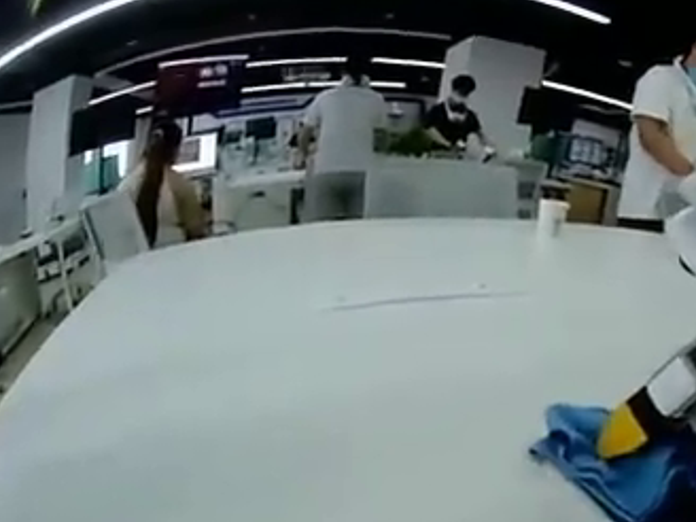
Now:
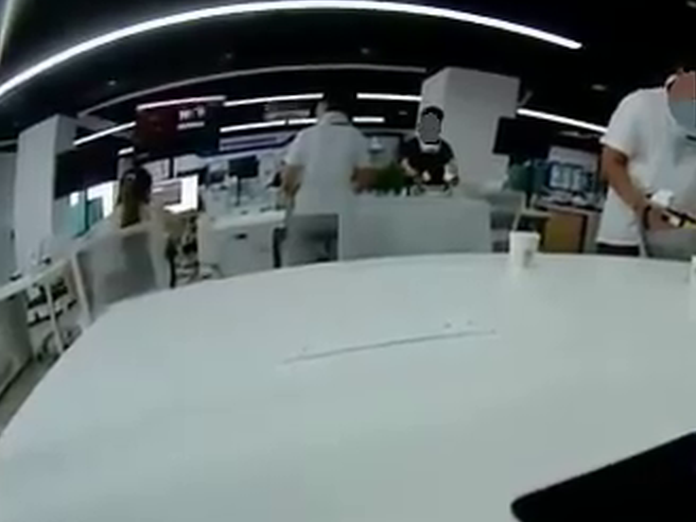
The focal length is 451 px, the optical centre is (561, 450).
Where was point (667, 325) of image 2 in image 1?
[691, 299]
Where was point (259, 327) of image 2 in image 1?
[283, 278]
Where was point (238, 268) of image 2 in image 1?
[255, 225]
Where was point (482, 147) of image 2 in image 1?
[506, 116]
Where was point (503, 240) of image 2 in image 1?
[529, 208]
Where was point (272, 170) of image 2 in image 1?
[290, 132]
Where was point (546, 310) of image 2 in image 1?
[572, 276]
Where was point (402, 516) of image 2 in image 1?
[438, 461]
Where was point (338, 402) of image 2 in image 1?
[368, 350]
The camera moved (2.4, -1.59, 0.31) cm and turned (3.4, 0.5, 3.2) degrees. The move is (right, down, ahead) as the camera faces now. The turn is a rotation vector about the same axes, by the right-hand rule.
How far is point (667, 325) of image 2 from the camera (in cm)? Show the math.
Same point in image 1: (691, 299)
Lens distortion: too large to triangulate
Depth by eye ~ 78.5 cm
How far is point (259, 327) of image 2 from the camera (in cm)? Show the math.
Same point in image 1: (283, 278)
Lens distortion: too large to triangulate
Depth by eye ~ 58.9 cm
